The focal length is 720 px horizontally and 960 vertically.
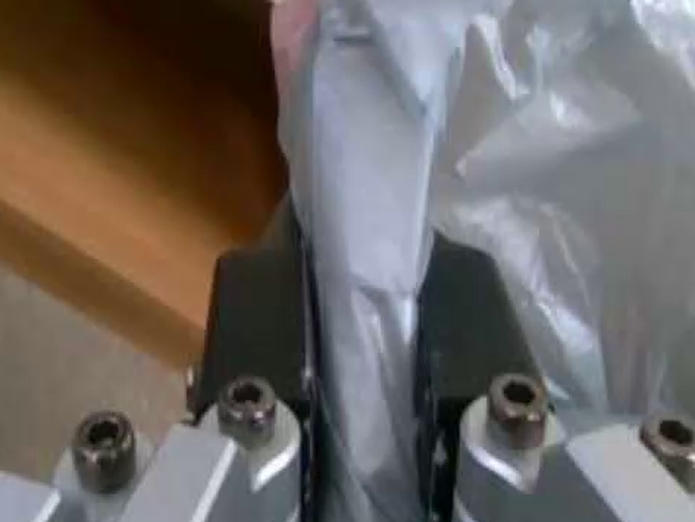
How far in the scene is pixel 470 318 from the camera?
0.347 feet

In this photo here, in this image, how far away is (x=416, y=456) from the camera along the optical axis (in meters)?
0.103

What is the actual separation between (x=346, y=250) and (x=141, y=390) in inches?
18.93

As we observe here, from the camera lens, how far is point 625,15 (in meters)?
0.126

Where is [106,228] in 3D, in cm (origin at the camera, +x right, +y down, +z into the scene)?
(-17.5, -1.8, 50.7)

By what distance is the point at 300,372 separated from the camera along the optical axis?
9.9 cm

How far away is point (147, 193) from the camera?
1.793ft

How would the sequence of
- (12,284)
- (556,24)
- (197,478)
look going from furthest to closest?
(12,284) → (556,24) → (197,478)

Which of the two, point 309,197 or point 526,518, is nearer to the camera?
point 526,518

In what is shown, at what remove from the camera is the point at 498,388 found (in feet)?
0.299

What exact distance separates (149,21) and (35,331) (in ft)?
0.789

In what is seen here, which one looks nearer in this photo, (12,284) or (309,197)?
(309,197)

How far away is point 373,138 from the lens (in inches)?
4.13

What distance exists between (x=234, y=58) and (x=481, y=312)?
24.25 inches

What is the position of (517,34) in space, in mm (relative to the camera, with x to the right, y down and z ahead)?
(29, -29, 124)

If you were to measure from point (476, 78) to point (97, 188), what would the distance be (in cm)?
44.2

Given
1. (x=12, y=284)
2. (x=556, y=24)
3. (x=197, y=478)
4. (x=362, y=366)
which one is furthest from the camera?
(x=12, y=284)

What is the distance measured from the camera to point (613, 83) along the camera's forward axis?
132 mm

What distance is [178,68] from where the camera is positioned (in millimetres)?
628

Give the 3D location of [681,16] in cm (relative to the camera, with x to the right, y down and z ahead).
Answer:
(5.7, -3.2, 12.9)

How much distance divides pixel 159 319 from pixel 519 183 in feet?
1.416

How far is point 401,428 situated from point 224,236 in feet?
1.617

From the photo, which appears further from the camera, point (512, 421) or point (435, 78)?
point (435, 78)
